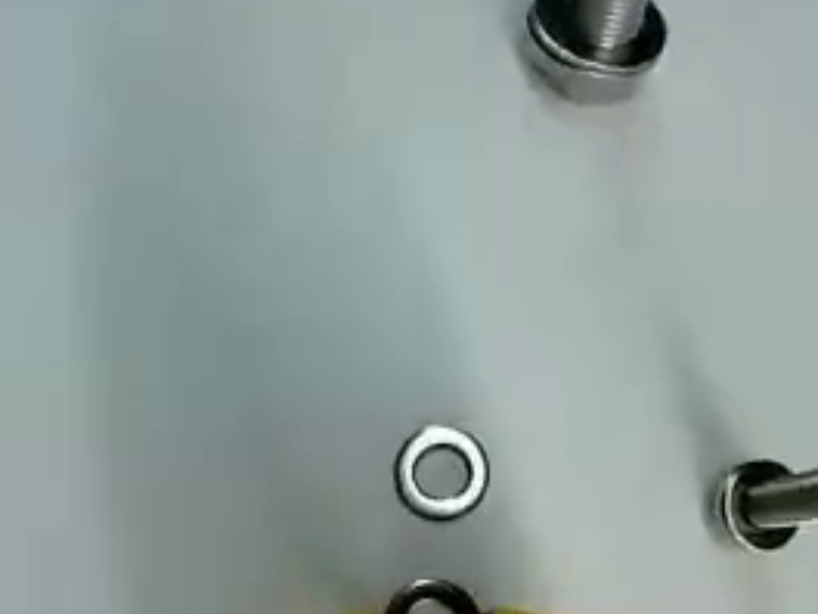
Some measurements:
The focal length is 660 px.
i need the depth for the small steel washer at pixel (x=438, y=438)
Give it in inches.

5.3

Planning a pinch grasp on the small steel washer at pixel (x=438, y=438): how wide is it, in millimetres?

18

